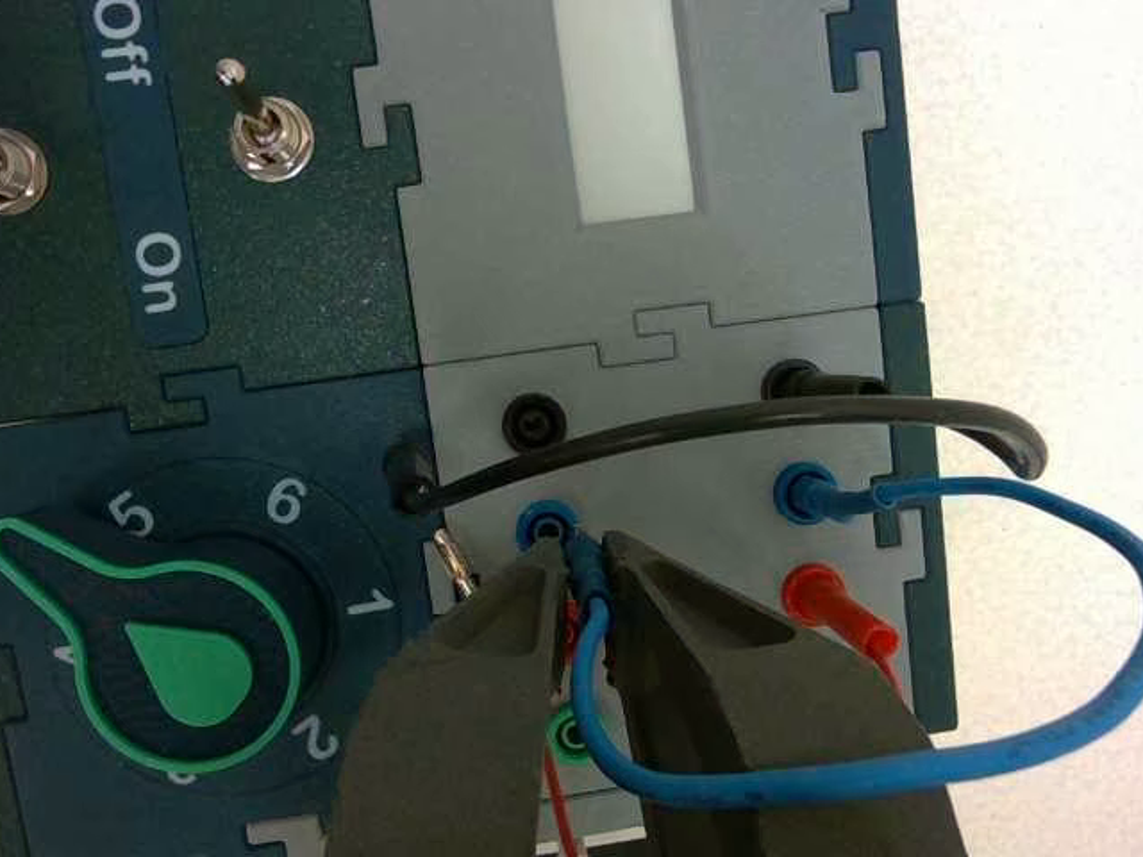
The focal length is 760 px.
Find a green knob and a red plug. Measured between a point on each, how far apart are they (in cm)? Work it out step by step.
Green knob: pixel (191, 668), depth ≈ 14.0 cm
Red plug: pixel (833, 604), depth ≈ 15.4 cm
Difference across the image ≈ 12.5 cm
Depth difference = 15.4 - 14.0 = 1.4 cm
Total distance = √(difference across the image² + depth difference²) = √(12.5² + 1.4²) = 12.6 cm
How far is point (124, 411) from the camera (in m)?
0.156
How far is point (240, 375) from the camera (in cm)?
15.7
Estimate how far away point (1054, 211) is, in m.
0.251
